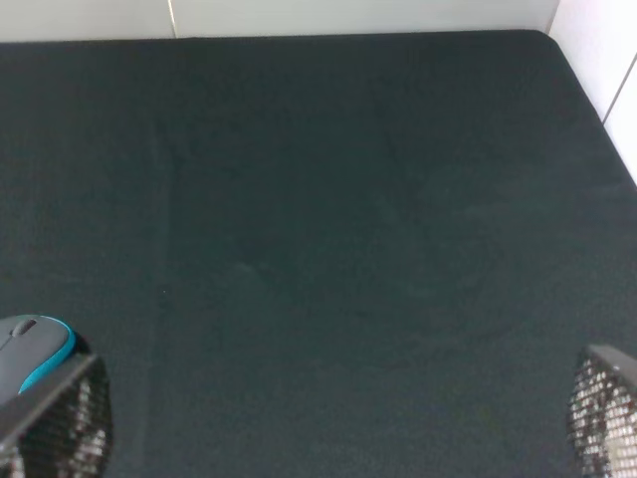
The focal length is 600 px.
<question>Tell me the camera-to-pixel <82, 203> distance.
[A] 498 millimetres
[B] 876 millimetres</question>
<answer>[A] 498 millimetres</answer>
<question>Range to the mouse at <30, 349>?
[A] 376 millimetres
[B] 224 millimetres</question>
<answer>[A] 376 millimetres</answer>
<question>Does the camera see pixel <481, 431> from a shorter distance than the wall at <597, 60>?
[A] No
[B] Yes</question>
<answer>[B] Yes</answer>
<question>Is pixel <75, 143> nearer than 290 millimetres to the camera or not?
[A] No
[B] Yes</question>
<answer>[A] No</answer>
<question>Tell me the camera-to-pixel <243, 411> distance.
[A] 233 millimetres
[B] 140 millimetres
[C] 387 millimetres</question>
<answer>[C] 387 millimetres</answer>
